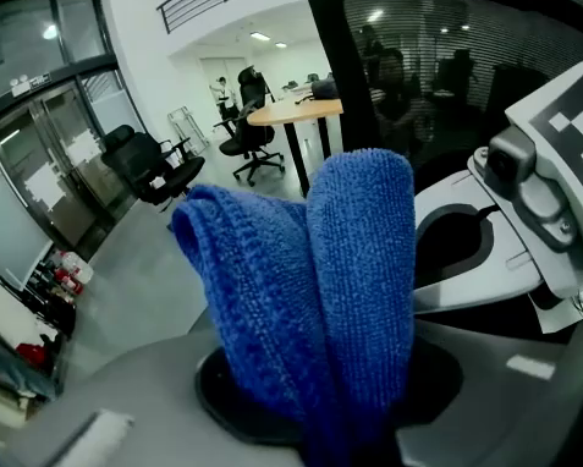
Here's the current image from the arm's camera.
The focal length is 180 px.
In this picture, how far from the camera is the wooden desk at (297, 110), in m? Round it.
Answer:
The camera is 0.94 meters from the wooden desk at (297, 110).
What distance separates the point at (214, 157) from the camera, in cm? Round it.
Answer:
Its depth is about 326 centimeters.
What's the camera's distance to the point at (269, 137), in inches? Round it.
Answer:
76 inches from the camera.
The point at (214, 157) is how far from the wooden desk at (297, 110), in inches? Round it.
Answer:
112 inches
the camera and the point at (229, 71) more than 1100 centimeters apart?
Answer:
no
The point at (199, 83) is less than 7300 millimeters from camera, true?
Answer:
yes
